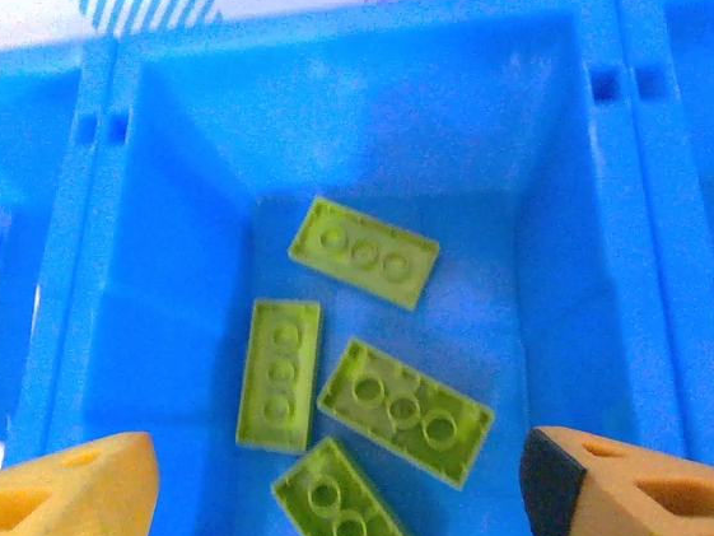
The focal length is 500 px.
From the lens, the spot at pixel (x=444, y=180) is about 23 cm away.
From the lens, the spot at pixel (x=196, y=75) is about 17 cm away.
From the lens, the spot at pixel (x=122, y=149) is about 15 cm away.
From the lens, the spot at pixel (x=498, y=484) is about 21 cm away.
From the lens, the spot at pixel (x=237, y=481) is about 22 cm away.
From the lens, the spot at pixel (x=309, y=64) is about 16 cm away.
